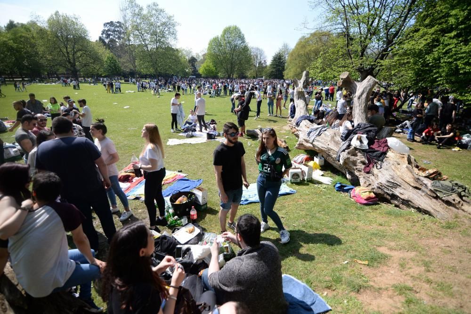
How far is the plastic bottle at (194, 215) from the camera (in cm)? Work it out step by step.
Opposite edges: (193, 206), (193, 223)
True size ~ 34.8 cm
Size in pixels = 223 - 206 = 17 px
Focal length ~ 230 px
Distance = focal length * true size / size in pixels = 230 * 34.8 / 17 = 470.8 cm
